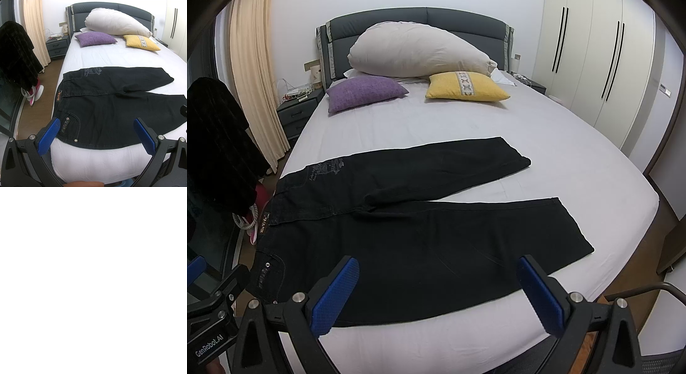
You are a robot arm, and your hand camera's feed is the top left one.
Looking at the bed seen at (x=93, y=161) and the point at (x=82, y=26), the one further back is the point at (x=82, y=26).
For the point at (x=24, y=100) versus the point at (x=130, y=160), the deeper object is the point at (x=24, y=100).
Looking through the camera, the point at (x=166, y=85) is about 47 centimeters away.
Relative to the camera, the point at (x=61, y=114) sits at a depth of 35 centimeters.
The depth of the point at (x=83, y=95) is 42 centimeters.
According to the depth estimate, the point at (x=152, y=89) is 44 centimeters from the camera.
